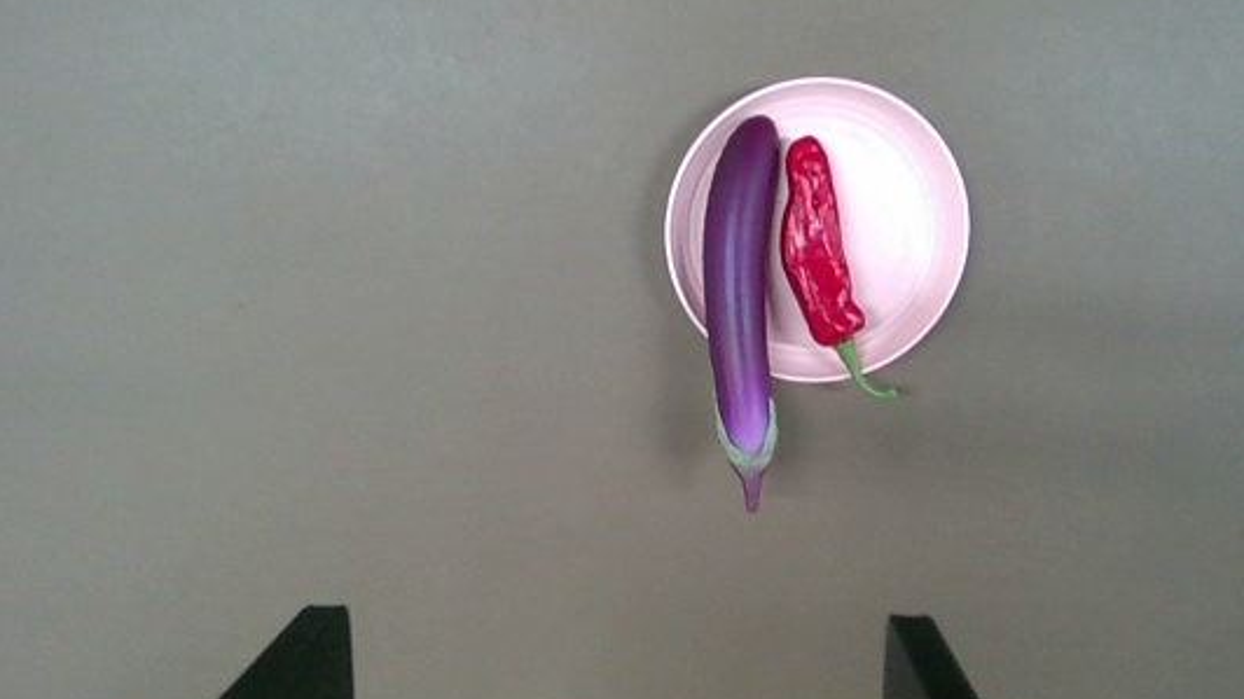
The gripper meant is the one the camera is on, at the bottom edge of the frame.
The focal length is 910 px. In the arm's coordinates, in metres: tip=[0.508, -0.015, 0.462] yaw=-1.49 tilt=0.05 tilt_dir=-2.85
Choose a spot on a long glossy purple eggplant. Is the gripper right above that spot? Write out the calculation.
Long glossy purple eggplant: pixel (744, 185)
Going straight down, the gripper lands at: (654, 322)
Error right in the picture ≈ 0.059 m
Error up in the picture ≈ 0.092 m
Picture right, in the arm's axes = (cos(yaw), sin(yaw)) = (cos(-1.49), sin(-1.49)) = (0.081, -0.997)
Picture up, in the arm's axes = (-sin(yaw), cos(yaw)) = (0.997, 0.081)
Move = error right × picture right + error up × picture up = 0.059 × (0.081, -0.997) + 0.092 × (0.997, 0.081) = (0.097, -0.051) m
Goal = tip + move = (0.508, -0.015) + (0.097, -0.051) = (0.605, -0.066) m
Length of the move = √(0.097² + (-0.051)²) = 0.110 m
Lined up (within 0.02 m)? 0.110 ≥ 0.02, so no
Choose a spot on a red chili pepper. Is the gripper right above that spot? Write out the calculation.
Red chili pepper: pixel (817, 267)
Going straight down, the gripper lands at: (654, 322)
Error right in the picture ≈ 0.105 m
Error up in the picture ≈ 0.040 m
Picture right, in the arm's axes = (cos(yaw), sin(yaw)) = (cos(-1.49), sin(-1.49)) = (0.081, -0.997)
Picture up, in the arm's axes = (-sin(yaw), cos(yaw)) = (0.997, 0.081)
Move = error right × picture right + error up × picture up = 0.105 × (0.081, -0.997) + 0.040 × (0.997, 0.081) = (0.048, -0.101) m
Goal = tip + move = (0.508, -0.015) + (0.048, -0.101) = (0.556, -0.116) m
Length of the move = √(0.048² + (-0.101)²) = 0.112 m
Lined up (within 0.02 m)? 0.112 ≥ 0.02, so no
